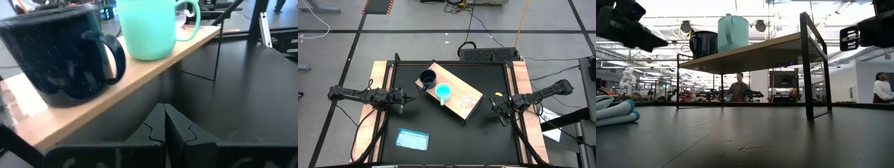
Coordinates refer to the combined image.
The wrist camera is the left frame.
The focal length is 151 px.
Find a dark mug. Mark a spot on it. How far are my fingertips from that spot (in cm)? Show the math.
Where the fingertips would meet: pixel (164, 112), depth ≈ 11.0 cm
Dark mug: pixel (61, 61), depth ≈ 13.3 cm
Forward = object depth - fingertip depth = 13.3 - 11.0 = 2.3 cm
Right of the fingertips ≈ -8.9 cm
Down from the fingertips ≈ -4.1 cm
Straight-line distance = √(forward² + right² + down²) = √(2.3² + (-8.9)² + (-4.1)²) = 10.1 cm
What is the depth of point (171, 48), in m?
0.236
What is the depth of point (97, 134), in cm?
31.0
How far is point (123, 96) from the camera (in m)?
0.187
